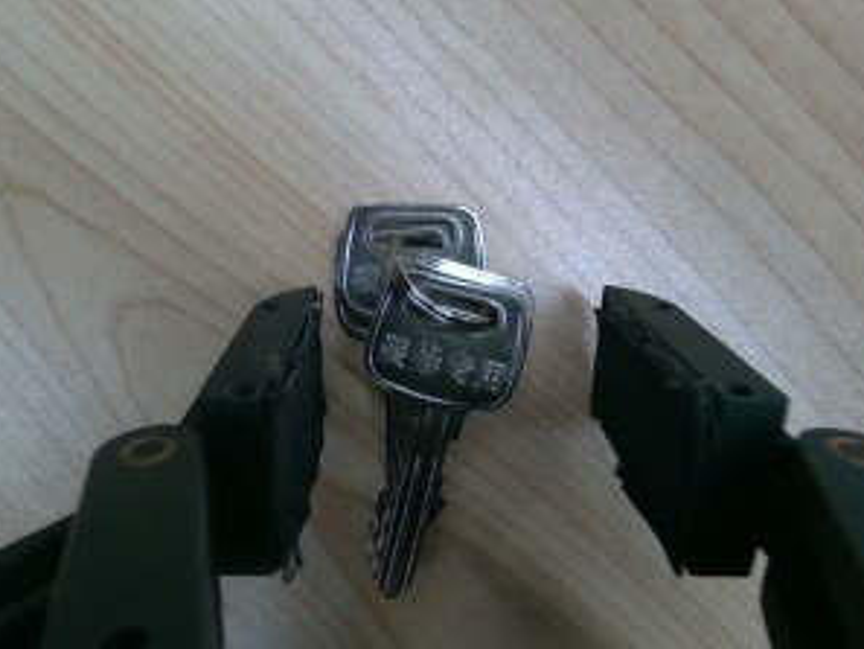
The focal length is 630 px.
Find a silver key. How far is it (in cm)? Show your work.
Position in the image: (443, 359)
Edges: (369, 561), (475, 268)
Span in the image = sqrt((475 - 369)^2 + (561 - 268)^2) = 312 px
Actual span ≈ 5.2 cm
Depth = focal length * actual span / span in the image = 630 * 5.2 / 312 = 10.5 cm
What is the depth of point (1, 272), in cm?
10.8
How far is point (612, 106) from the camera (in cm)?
11.2
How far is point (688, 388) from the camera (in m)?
0.07
